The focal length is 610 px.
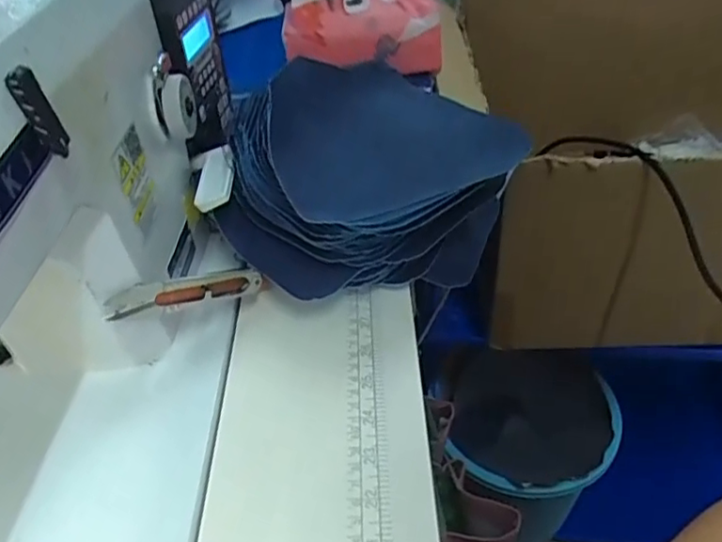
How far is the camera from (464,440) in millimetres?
958

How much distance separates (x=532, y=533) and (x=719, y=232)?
0.63 meters

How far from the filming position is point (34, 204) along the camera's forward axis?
259 millimetres

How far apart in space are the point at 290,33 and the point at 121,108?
1.237ft

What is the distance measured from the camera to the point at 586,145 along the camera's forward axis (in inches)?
25.06

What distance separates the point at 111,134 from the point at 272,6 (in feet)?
2.75

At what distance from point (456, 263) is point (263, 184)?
0.15 meters

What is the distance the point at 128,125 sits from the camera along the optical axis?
36.5 centimetres

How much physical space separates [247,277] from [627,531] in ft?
3.01

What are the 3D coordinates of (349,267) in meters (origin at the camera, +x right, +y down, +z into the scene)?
(-0.008, -0.002, 0.418)

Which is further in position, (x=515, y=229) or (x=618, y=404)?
(x=618, y=404)

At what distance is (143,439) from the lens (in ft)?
1.17

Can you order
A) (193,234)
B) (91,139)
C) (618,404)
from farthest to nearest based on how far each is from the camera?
(618,404) → (193,234) → (91,139)

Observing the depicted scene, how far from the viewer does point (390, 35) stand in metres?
0.73

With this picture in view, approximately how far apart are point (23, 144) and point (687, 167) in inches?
20.23

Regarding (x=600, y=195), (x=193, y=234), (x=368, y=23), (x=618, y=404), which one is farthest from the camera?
(x=618, y=404)

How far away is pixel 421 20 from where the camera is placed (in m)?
0.72

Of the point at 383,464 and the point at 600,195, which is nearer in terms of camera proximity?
the point at 383,464

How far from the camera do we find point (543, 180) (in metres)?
0.57

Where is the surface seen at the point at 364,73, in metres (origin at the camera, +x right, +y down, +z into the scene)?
(0.003, -0.172, 0.537)

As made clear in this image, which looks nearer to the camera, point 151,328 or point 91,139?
point 91,139

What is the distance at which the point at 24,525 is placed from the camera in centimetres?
32.1

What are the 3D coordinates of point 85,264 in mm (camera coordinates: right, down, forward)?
(-151, -3, 337)
